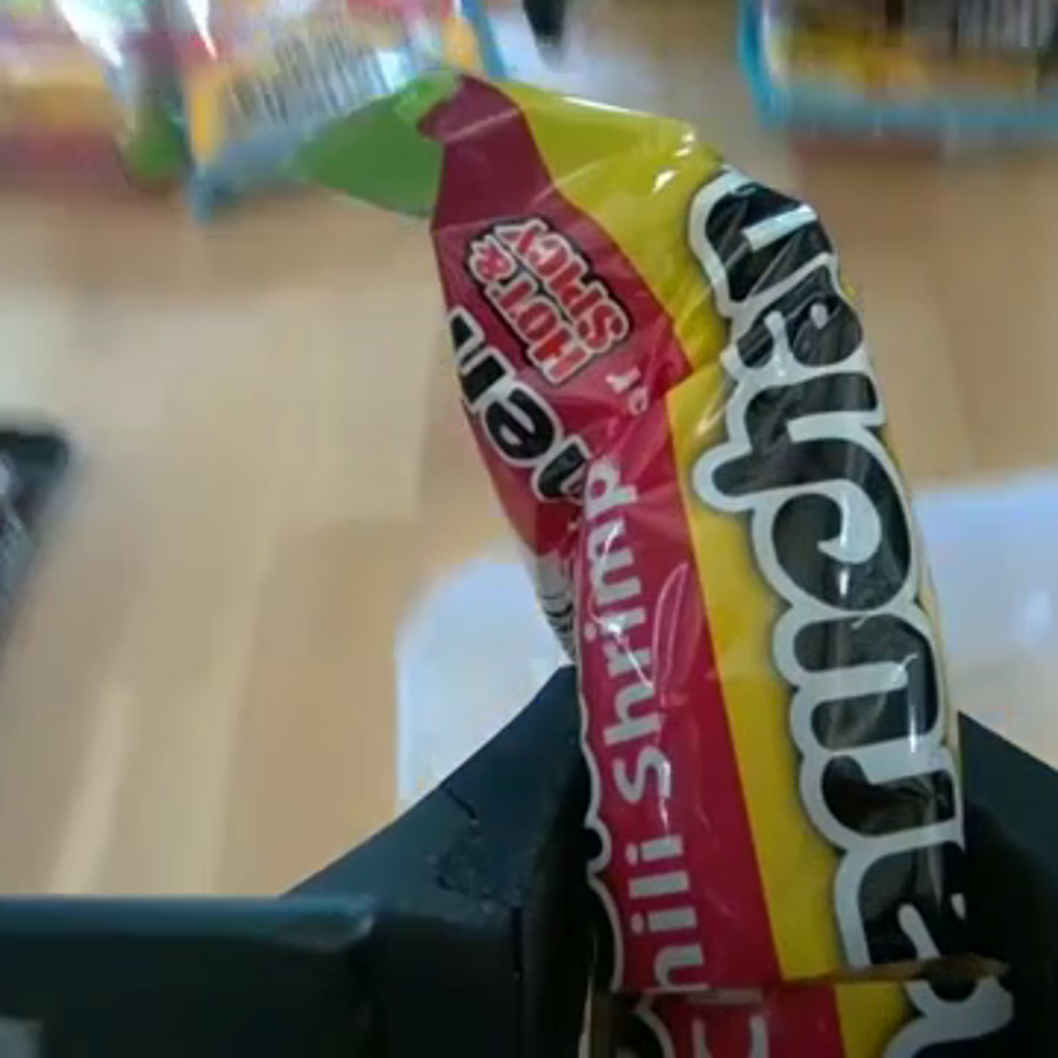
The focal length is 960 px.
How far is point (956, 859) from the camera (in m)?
0.064
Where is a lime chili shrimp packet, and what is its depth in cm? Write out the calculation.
Position in the image: (671, 395)
Opposite edges: (539, 91), (843, 978)
Size in pixels = sqrt((843 - 539)**2 + (978 - 91)**2) = 938 px
Physical size ~ 7.2 cm
Distance = focal length * physical size / size in pixels = 960 * 7.2 / 938 = 7.4 cm
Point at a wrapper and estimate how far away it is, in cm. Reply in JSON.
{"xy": [19, 92], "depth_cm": 37.9}
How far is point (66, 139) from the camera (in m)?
0.379
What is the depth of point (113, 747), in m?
0.280
